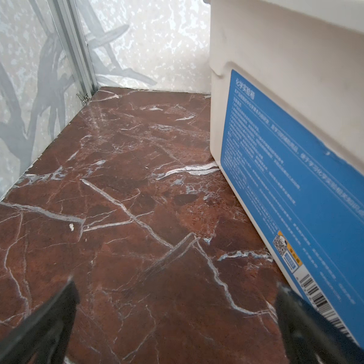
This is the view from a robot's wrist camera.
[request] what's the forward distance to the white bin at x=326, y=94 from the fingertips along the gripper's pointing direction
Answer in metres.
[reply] That'd be 0.037 m.
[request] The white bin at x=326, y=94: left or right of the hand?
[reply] From what I can see, right.
